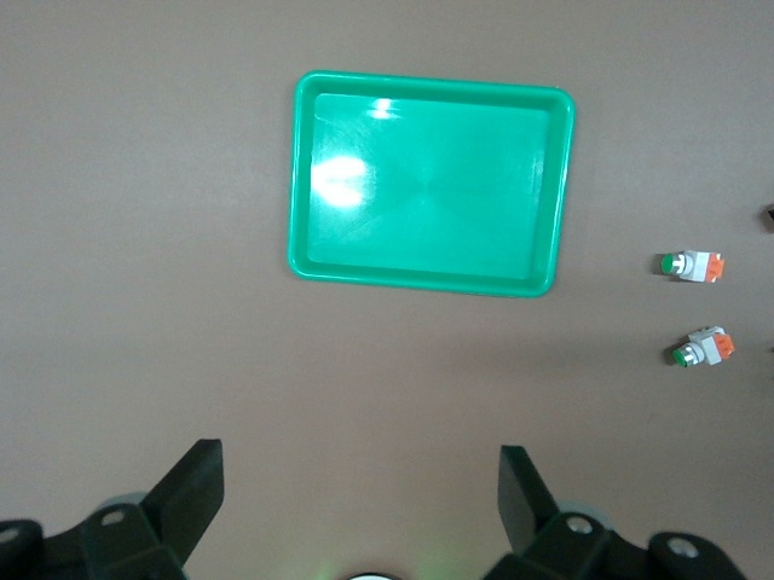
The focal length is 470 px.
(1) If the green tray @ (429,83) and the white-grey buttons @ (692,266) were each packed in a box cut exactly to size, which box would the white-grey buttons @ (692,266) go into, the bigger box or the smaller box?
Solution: the smaller box
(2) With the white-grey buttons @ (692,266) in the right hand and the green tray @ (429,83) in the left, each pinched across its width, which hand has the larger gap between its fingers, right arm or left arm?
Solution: left arm
